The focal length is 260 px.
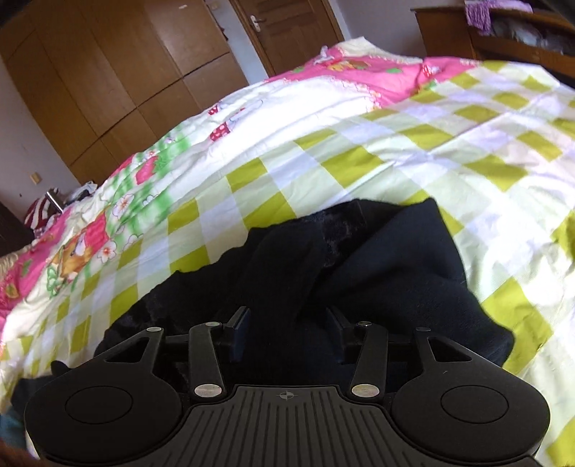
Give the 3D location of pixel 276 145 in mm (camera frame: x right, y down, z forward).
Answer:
(-17, -149, 372)

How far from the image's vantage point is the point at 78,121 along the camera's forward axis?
1.466 metres

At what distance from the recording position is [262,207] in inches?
11.91

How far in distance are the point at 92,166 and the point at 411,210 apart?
2421 mm

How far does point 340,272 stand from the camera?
6.21 inches

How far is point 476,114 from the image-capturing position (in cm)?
27.1

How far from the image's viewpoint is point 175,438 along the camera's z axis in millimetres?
39

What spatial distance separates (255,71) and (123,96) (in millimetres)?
1258

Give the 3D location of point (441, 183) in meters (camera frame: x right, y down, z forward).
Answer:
(0.138, -0.058, 0.208)

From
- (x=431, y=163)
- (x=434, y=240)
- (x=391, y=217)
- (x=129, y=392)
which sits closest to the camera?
(x=129, y=392)

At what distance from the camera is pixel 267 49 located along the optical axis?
203.4 centimetres

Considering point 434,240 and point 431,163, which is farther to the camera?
point 431,163

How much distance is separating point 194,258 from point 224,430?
27.9 cm

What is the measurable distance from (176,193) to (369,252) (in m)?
0.362

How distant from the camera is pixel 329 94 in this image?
400 mm

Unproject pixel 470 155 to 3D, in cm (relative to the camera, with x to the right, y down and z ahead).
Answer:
(19.1, -9.7, 22.1)

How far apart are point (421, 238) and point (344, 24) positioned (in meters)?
2.975

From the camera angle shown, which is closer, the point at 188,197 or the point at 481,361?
the point at 481,361

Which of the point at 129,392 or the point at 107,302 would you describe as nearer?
the point at 129,392

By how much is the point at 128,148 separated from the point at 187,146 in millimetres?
1663

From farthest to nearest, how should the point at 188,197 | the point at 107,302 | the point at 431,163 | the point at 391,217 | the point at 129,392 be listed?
the point at 188,197, the point at 107,302, the point at 431,163, the point at 391,217, the point at 129,392

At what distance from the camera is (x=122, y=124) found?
1.637 meters

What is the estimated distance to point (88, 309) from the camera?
32.7 cm
